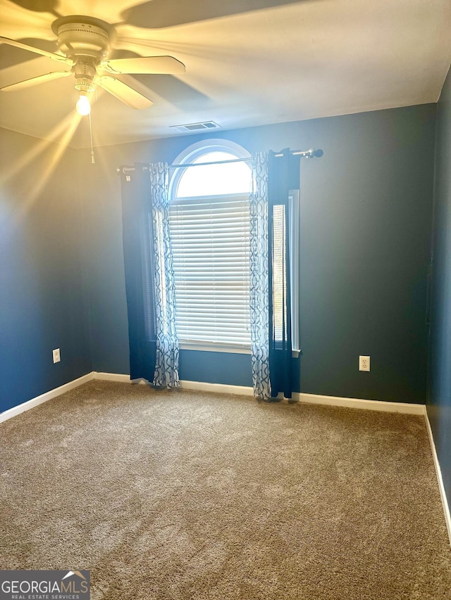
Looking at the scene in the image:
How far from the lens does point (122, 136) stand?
371 centimetres

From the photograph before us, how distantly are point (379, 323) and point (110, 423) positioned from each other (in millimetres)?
2246

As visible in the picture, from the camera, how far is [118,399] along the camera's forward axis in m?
3.77

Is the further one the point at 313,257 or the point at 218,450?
the point at 313,257

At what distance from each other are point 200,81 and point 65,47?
86 cm

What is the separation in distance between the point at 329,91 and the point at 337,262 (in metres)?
1.27

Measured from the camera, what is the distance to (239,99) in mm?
2842

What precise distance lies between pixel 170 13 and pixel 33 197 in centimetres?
234

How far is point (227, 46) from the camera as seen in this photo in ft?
6.77

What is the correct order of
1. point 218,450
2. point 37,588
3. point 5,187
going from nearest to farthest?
point 37,588 → point 218,450 → point 5,187

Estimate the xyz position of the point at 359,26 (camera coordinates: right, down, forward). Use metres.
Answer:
(0.60, -1.23, 1.89)

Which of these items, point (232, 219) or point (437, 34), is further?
point (232, 219)

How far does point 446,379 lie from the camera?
218 centimetres

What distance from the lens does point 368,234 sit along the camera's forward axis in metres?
3.27

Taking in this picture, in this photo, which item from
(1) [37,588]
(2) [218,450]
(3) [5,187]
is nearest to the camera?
(1) [37,588]

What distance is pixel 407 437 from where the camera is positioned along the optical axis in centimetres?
290

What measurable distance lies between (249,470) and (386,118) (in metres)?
2.68

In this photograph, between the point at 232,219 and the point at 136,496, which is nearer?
the point at 136,496

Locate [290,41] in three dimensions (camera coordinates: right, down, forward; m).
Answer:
(0.31, -1.24, 2.02)

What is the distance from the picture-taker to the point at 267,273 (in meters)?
3.51

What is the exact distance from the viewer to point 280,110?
122 inches

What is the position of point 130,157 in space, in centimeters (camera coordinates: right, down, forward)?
(-90, -135, 396)

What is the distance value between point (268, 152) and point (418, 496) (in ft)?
8.53
